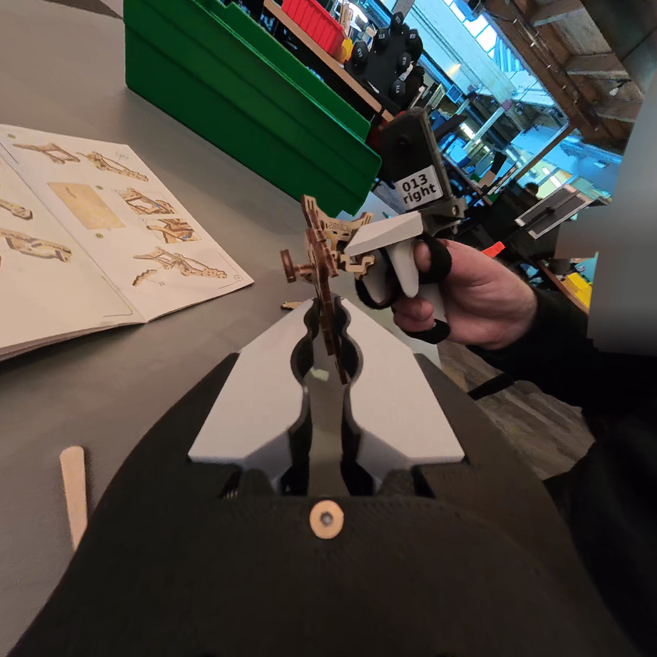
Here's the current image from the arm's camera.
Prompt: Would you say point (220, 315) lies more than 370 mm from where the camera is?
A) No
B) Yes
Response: A)

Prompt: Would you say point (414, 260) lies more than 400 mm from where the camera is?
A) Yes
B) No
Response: B)

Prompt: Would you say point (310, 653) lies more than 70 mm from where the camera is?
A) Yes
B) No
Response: B)

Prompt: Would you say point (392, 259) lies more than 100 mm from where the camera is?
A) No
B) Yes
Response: B)

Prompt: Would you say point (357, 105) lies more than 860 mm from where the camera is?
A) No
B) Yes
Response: B)

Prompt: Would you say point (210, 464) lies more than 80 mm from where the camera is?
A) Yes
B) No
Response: B)

